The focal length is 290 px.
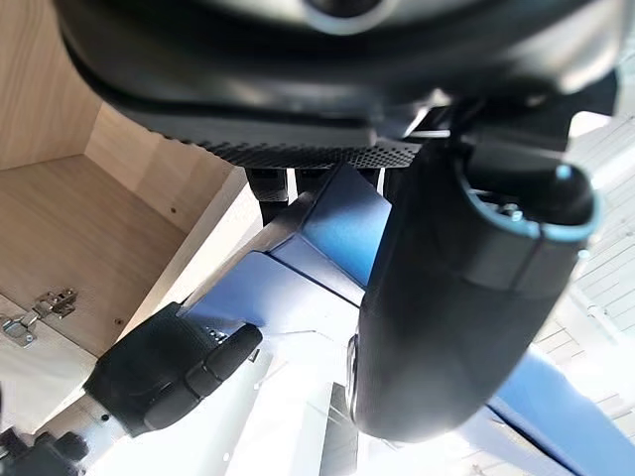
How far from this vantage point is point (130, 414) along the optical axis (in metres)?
0.216

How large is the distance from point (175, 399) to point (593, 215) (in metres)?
0.257

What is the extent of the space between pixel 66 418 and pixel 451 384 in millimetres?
284

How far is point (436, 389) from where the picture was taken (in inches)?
2.19

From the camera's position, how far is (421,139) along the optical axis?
0.226ft

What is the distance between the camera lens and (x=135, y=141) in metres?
0.556

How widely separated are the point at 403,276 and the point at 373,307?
1.3 cm

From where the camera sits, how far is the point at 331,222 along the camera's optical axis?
0.299 feet

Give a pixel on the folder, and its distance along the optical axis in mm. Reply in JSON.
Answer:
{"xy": [337, 222], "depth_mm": 93}

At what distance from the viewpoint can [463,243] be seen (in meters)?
0.043

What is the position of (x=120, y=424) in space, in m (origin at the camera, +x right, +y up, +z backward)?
(-0.155, -0.127, -0.217)

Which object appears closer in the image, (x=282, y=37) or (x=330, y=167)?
(x=282, y=37)

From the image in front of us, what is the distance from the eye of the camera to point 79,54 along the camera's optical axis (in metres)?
0.044

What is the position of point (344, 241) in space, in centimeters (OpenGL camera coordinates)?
(0.4, 0.3, -9.3)

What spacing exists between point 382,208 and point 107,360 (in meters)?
0.245

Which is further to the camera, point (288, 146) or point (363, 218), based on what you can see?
point (363, 218)

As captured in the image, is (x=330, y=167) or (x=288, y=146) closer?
(x=288, y=146)

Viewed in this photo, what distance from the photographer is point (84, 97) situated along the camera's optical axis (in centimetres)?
50.1
